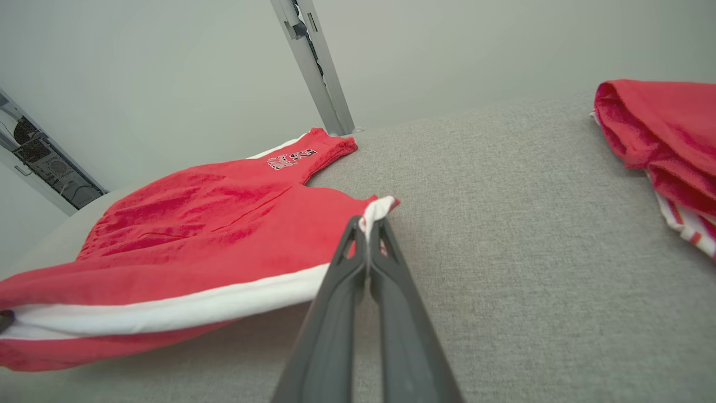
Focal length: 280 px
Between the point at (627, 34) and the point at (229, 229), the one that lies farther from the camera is the point at (627, 34).
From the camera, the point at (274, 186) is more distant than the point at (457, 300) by 12.1 centimetres.
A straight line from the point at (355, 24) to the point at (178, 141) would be 62.8 centimetres long.
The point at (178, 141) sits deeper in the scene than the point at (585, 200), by 63.5 centimetres.
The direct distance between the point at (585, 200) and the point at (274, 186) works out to 26.2 centimetres.
